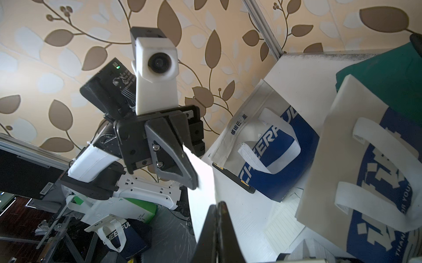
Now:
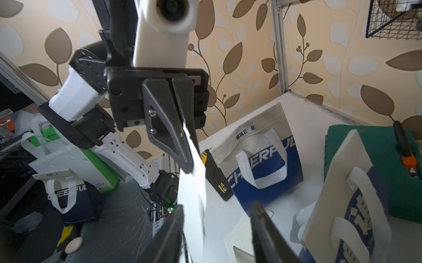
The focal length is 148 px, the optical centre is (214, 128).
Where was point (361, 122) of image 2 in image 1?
[373, 52]
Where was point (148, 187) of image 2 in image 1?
[175, 206]
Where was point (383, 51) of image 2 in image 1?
out of view
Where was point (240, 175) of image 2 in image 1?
[251, 167]
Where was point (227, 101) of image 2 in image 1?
[224, 93]
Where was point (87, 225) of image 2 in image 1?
[144, 254]
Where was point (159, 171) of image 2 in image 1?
[180, 187]
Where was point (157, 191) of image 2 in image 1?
[185, 207]
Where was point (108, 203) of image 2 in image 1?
[154, 229]
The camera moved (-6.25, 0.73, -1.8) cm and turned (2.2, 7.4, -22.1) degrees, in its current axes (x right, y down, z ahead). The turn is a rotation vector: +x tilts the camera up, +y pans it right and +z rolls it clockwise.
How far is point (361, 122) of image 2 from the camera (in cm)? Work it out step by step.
In image 1: (373, 52)
Lens distortion: small, but non-square pixels can throw off triangulation
Estimated depth ≈ 53.2 cm
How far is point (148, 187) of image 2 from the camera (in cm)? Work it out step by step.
In image 1: (175, 206)
Lens distortion: small, but non-square pixels can throw off triangulation
Estimated depth ≈ 49.1 cm
